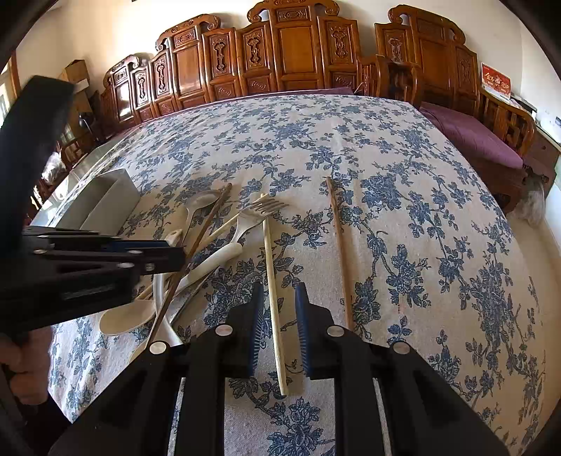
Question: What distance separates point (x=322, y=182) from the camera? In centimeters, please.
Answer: Depth: 24.3 centimetres.

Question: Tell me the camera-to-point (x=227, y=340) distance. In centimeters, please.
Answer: Point (x=227, y=340) sits about 7.4 centimetres away.

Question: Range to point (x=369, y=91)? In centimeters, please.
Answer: About 67.2 centimetres from the camera.

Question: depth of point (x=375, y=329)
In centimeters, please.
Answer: Close to 13.2 centimetres.

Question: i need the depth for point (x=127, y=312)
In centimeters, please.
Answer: Roughly 15.1 centimetres from the viewpoint.

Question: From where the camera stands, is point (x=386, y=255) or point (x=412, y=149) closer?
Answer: Point (x=386, y=255), by the look of it.

